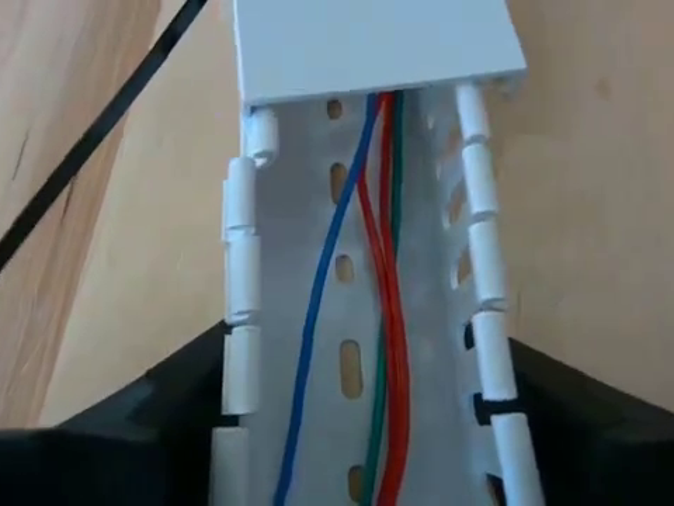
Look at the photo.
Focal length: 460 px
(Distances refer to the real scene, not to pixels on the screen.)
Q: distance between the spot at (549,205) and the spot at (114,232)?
Just about 4.8 inches.
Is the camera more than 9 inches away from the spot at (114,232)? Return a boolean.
false
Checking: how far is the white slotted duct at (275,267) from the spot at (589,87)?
It comes to 4.2 inches.
